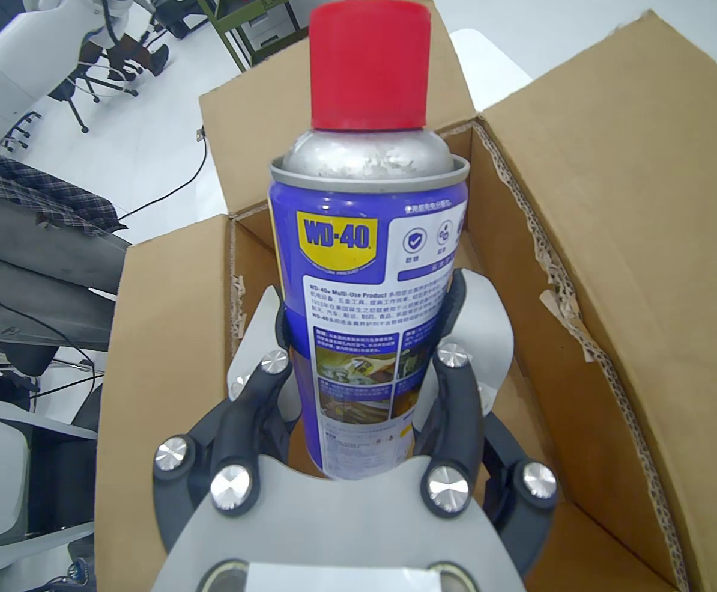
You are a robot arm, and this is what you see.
(1) Of the spot at (x=538, y=410) and the can @ (x=363, y=243), which one is farther from the camera?
Solution: the spot at (x=538, y=410)
(2) Of the spot at (x=406, y=205) and the spot at (x=634, y=355), which one is farther from the camera?
Solution: the spot at (x=634, y=355)
(3) Of the spot at (x=142, y=280) and the spot at (x=116, y=490), which one is farther from the camera?
Solution: the spot at (x=142, y=280)
(4) Of the spot at (x=613, y=472) and the spot at (x=637, y=396), which one is farther from the camera?
Solution: the spot at (x=613, y=472)
(5) The spot at (x=538, y=410) and the can @ (x=363, y=243): distance, in cm?
Solution: ~28.5 centimeters
